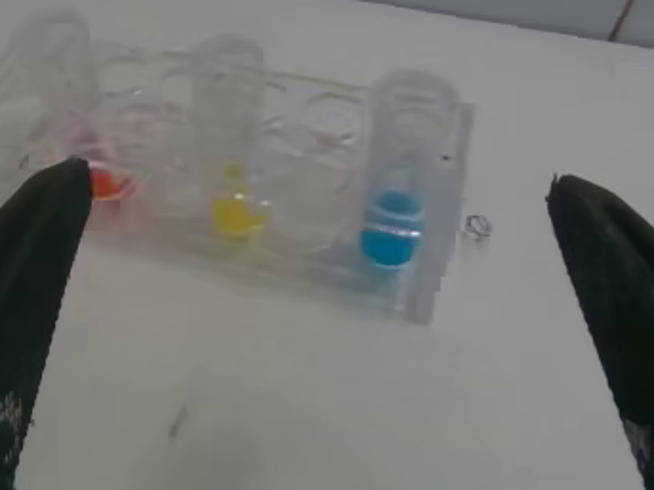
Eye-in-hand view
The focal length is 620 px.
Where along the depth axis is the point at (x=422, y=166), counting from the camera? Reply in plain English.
From the viewpoint of this photo, the point at (x=422, y=166) is 10.8 inches away.
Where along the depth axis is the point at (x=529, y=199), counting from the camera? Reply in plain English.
From the viewpoint of this photo, the point at (x=529, y=199) is 14.3 inches away.
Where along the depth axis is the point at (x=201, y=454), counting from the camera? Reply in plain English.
From the viewpoint of this photo, the point at (x=201, y=454) is 10.6 inches away.
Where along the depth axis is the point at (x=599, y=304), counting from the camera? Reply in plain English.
From the viewpoint of this photo, the point at (x=599, y=304) is 4.2 inches away.
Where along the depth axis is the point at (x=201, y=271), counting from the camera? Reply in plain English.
From the viewpoint of this photo, the point at (x=201, y=271) is 12.6 inches away.
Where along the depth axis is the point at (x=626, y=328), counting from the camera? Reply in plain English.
From the viewpoint of this photo, the point at (x=626, y=328) is 4.0 inches away.
